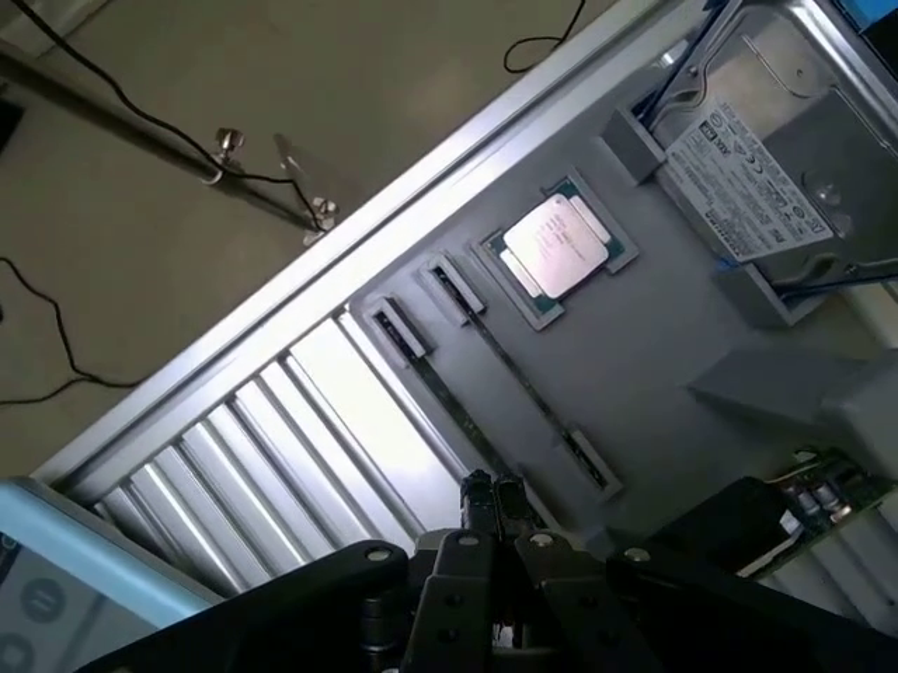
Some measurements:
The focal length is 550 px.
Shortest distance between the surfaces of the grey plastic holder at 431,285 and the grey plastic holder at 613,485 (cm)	7.2cm
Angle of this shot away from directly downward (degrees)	7 deg
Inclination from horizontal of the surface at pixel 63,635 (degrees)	5 deg
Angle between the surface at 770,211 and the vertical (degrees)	0 deg
